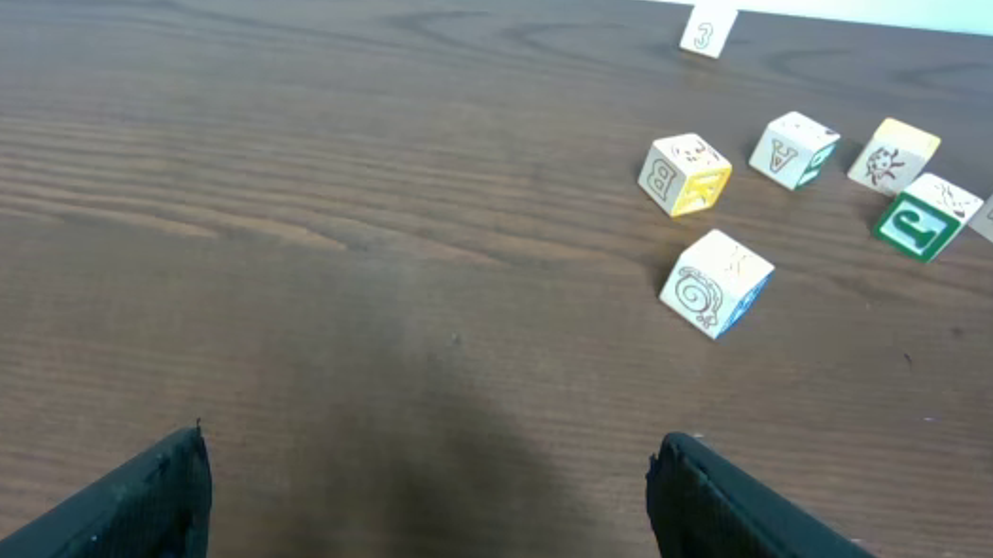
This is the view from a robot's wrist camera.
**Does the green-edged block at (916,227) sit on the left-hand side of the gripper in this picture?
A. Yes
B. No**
B. No

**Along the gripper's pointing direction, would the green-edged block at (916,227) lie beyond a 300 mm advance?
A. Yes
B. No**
B. No

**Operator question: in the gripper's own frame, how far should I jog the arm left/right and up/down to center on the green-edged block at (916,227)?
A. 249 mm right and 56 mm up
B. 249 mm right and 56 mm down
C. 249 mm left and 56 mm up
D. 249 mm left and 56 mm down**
B. 249 mm right and 56 mm down

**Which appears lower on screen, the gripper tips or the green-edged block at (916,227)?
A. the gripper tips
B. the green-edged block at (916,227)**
A. the gripper tips

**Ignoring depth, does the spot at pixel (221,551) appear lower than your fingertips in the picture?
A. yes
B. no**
A. yes

